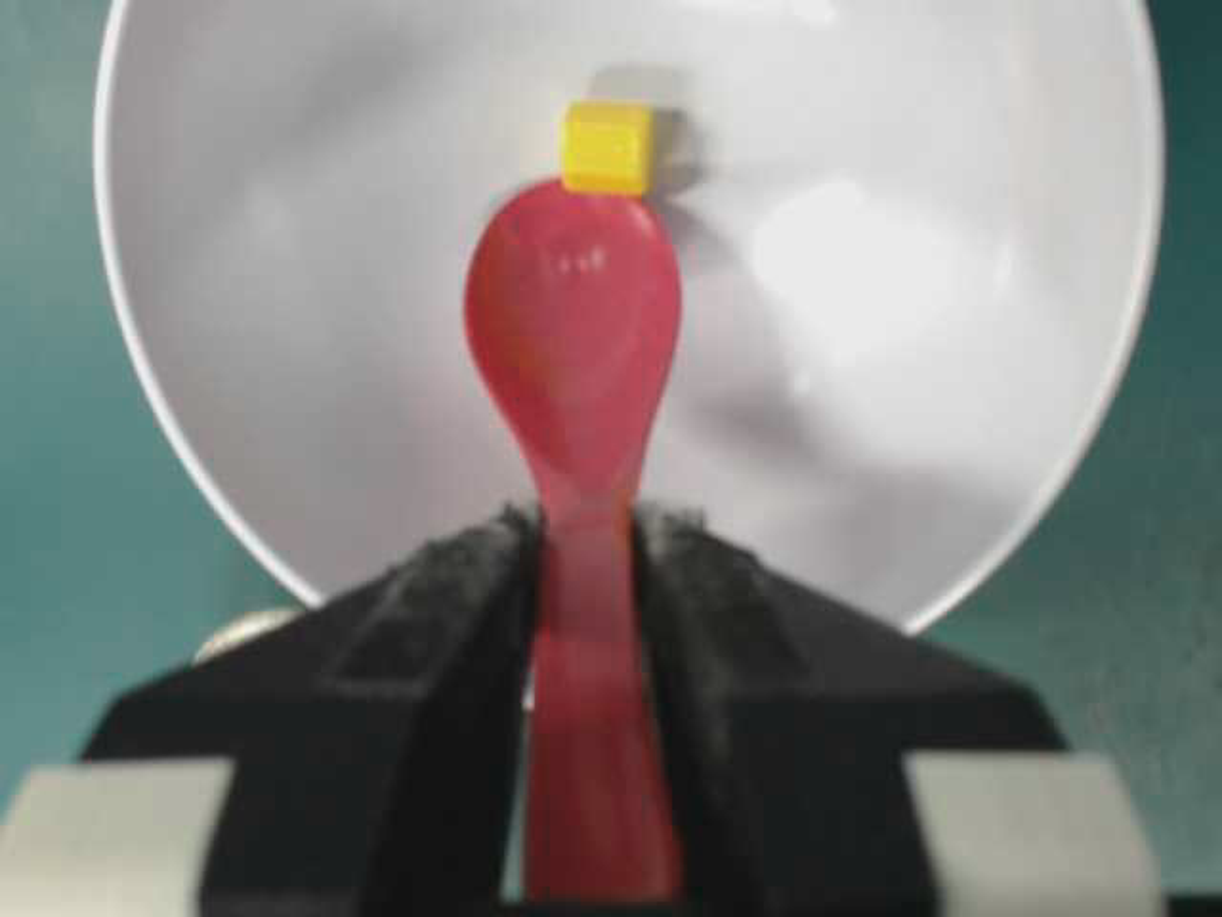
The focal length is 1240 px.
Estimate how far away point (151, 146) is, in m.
0.183
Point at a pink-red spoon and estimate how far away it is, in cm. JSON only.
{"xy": [573, 344], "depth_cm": 17.8}
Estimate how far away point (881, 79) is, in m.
0.193
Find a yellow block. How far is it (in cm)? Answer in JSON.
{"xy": [606, 146], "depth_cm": 19.6}
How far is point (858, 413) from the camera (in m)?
0.200
